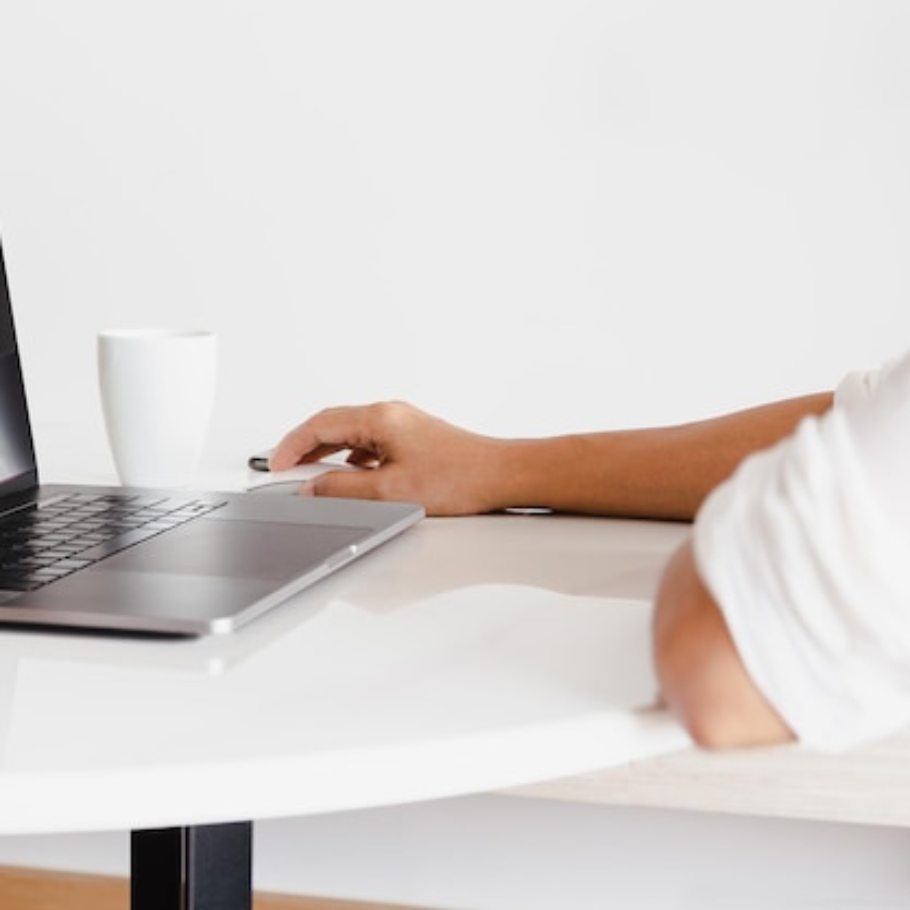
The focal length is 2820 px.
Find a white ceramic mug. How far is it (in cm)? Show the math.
Pixel: (156, 402)
Edge pixels: (153, 328), (158, 485)
Span in the image = √((158 - 153)² + (485 - 328)²) = 157 px
Physical span ≈ 9.4 cm
Distance = focal length × physical span / span in the image = 2820 × 9.4 / 157 = 168.8 cm
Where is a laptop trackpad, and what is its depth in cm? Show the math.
Pixel: (236, 551)
Edge pixels: (97, 566), (365, 535)
Span in the image = √((365 - 97)² + (566 - 535)²) = 270 px
Physical span ≈ 13.4 cm
Distance = focal length × physical span / span in the image = 2820 × 13.4 / 270 = 140.0 cm
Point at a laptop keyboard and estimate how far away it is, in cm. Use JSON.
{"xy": [38, 542], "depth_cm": 142.2}
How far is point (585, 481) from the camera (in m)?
1.60
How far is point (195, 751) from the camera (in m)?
1.11
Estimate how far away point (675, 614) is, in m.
1.13
